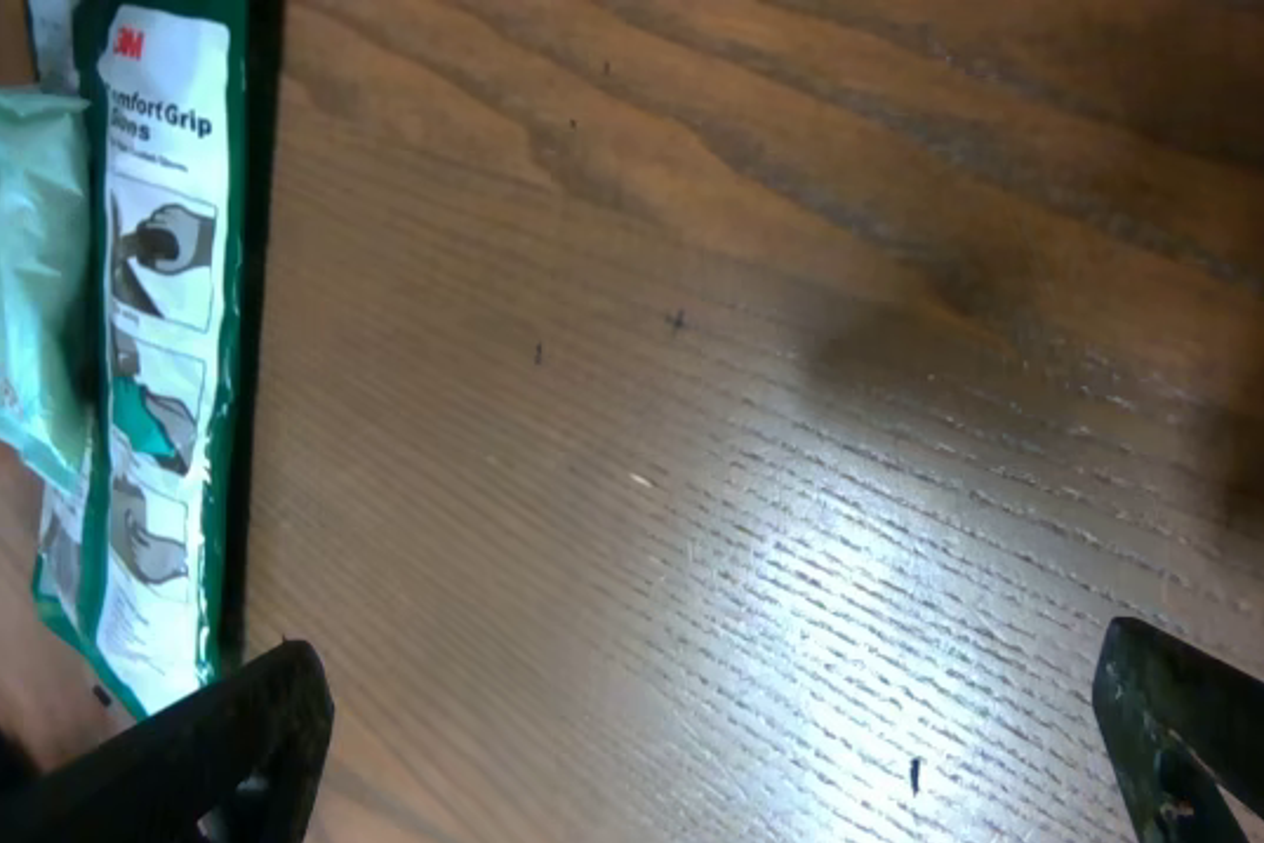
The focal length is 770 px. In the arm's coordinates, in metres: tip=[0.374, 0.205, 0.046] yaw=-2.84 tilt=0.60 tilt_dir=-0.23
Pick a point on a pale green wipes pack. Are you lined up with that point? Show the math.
Pale green wipes pack: pixel (20, 149)
Spot straight below the gripper: (845, 574)
Gap right in the picture ≈ -0.254 m
Gap up in the picture ≈ 0.097 m
Picture right, in the arm's axes = (cos(yaw), sin(yaw)) = (cos(-2.84), sin(-2.84)) = (-0.955, -0.297)
Picture up, in the arm's axes = (-sin(yaw), cos(yaw)) = (0.297, -0.955)
Move = gap right · picture right + gap up · picture up = -0.254 · (-0.955, -0.297) + 0.097 · (0.297, -0.955) = (0.271, -0.017) m
Target = tip + move = (0.374, 0.205) + (0.271, -0.017) = (0.645, 0.188) m
Distance to move = √(0.271² + (-0.017)²) = 0.272 m
Lined up (within 0.02 m)? 0.272 ≥ 0.02, so no
